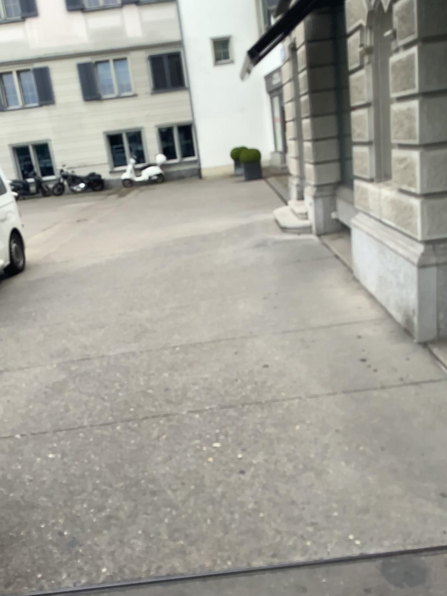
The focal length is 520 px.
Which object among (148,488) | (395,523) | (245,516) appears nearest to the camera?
(395,523)

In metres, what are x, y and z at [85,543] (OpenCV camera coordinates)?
(-0.62, 1.11, 2.37)

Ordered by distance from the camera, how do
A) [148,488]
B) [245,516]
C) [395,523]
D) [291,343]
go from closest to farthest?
[395,523], [245,516], [148,488], [291,343]

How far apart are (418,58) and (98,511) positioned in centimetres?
324

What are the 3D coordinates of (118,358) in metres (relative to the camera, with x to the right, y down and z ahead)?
(-0.89, 0.51, 4.42)

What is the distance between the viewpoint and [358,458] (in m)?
2.67

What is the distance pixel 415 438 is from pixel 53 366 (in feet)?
9.84

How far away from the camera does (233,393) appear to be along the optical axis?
139 inches

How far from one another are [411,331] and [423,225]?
32.7 inches

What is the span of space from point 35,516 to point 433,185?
3.05 m

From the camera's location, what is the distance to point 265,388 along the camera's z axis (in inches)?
139

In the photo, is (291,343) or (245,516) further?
(291,343)

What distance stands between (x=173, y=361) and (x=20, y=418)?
47.5 inches

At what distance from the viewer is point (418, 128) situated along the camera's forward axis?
3393mm

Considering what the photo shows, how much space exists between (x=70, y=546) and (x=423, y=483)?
1628mm

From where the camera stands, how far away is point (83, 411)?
3591mm

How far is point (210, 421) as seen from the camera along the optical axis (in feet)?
10.6

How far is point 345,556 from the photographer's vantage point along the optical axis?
2.09 meters

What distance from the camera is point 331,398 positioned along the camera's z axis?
10.8ft

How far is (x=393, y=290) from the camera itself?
426 cm

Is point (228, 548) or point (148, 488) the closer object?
point (228, 548)

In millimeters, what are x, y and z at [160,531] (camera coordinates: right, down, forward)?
(-284, 1054, 2380)
